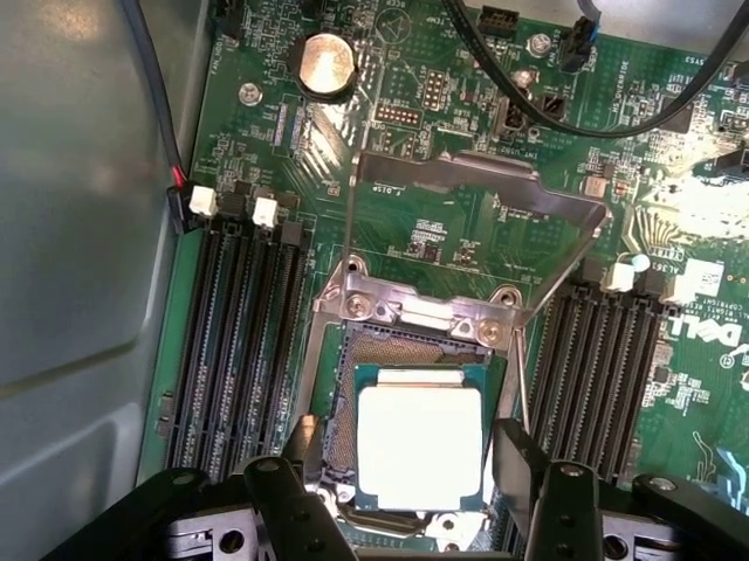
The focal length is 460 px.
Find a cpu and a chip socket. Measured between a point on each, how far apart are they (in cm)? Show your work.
Cpu: at (419, 444), depth ≈ 15.7 cm
Chip socket: at (345, 399), depth ≈ 16.0 cm
Gap in the image plane ≈ 2.9 cm
Depth gap = 16.0 - 15.7 = 0.3 cm
Total distance = sqrt(gap in the image plane^2 + depth gap^2) = sqrt(2.9^2 + 0.3^2) = 2.9 cm
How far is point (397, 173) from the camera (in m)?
0.159
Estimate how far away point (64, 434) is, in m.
0.124
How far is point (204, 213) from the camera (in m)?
0.145
